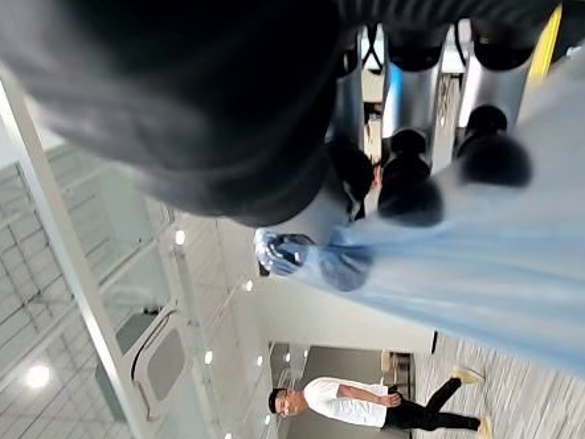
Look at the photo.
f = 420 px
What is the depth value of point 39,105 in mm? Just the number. 64
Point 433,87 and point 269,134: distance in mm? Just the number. 78
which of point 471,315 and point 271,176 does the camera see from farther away point 471,315
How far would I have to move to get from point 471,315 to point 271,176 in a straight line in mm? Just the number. 114
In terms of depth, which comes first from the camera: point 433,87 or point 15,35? point 15,35
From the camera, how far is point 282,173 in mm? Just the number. 71
